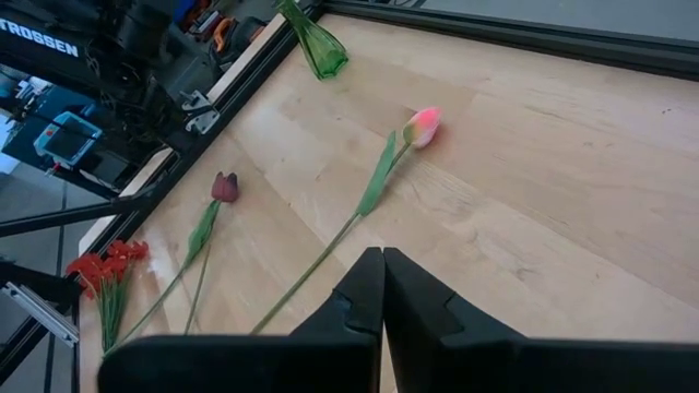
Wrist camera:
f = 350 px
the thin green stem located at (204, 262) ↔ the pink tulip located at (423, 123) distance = 35.6 cm
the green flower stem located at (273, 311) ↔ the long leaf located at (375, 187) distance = 17.8 cm
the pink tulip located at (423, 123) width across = 2.9 cm
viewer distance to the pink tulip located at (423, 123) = 36.6 cm
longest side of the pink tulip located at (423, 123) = 4.4 cm
